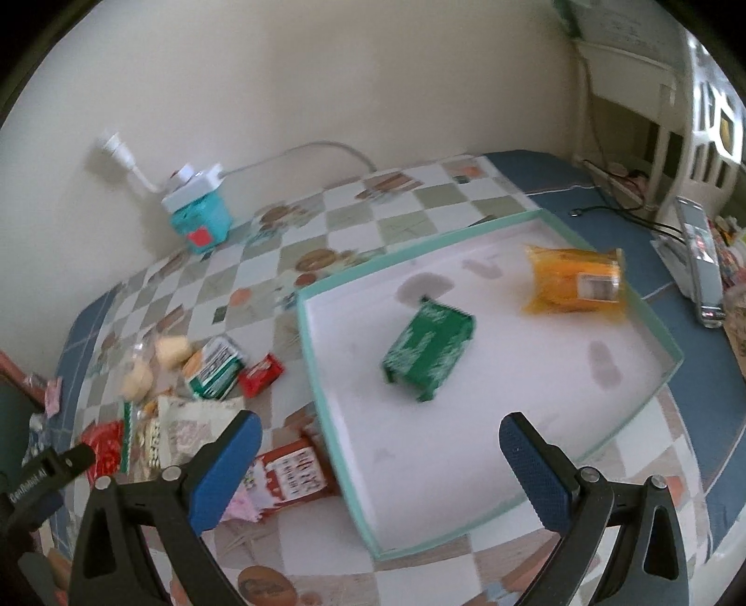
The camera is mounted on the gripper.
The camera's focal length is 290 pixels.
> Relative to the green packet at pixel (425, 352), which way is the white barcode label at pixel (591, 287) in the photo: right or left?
right
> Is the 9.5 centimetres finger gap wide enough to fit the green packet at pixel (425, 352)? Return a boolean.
true
